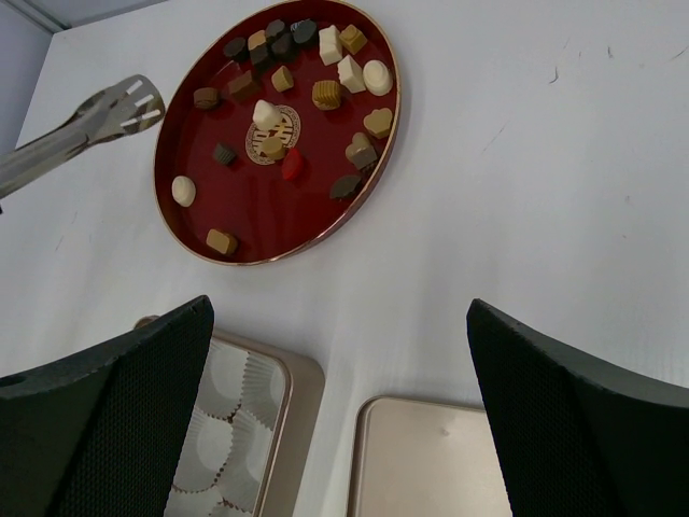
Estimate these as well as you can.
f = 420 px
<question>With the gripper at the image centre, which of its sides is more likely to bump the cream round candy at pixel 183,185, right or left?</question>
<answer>left</answer>
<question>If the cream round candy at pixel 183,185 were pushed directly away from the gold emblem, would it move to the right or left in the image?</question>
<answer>left</answer>
